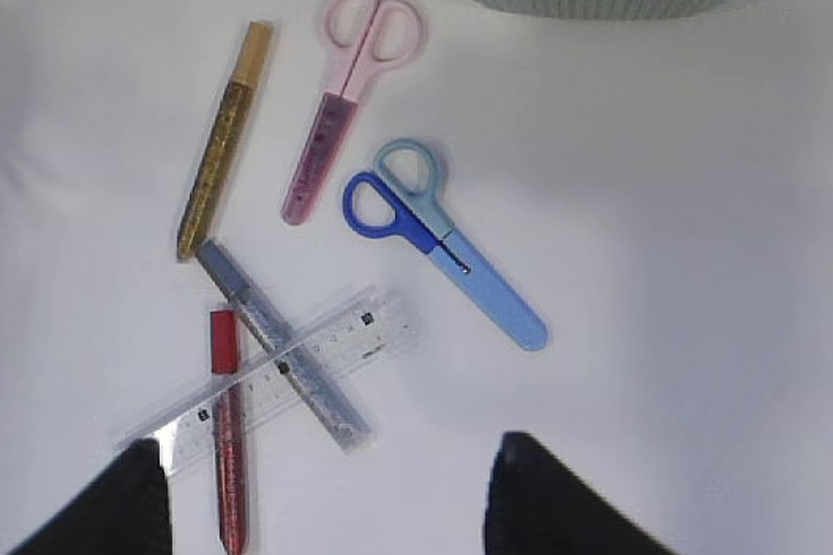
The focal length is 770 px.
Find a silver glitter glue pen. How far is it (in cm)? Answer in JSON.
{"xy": [282, 342], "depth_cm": 39.5}
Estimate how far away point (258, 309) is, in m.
0.401
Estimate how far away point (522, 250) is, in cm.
37.1
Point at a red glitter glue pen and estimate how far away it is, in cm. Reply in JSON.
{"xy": [229, 451], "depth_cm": 39.9}
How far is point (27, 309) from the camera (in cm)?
44.8
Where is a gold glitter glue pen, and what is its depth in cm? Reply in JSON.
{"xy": [220, 141], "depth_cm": 40.4}
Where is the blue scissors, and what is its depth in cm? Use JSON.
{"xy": [446, 247], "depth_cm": 37.6}
